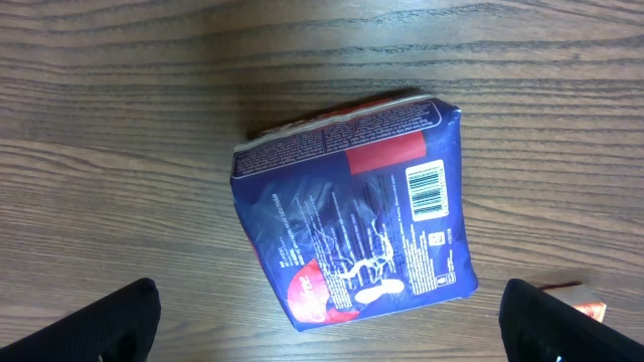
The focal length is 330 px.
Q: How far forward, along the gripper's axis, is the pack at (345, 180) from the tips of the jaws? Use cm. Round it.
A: 7 centimetres
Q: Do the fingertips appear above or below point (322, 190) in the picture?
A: Below
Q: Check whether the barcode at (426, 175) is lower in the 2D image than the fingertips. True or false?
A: False
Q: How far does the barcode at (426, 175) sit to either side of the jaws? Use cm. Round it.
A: 5 centimetres right
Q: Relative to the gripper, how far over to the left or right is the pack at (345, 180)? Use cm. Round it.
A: 1 centimetre right
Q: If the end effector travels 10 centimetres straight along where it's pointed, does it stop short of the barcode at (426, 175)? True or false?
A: False
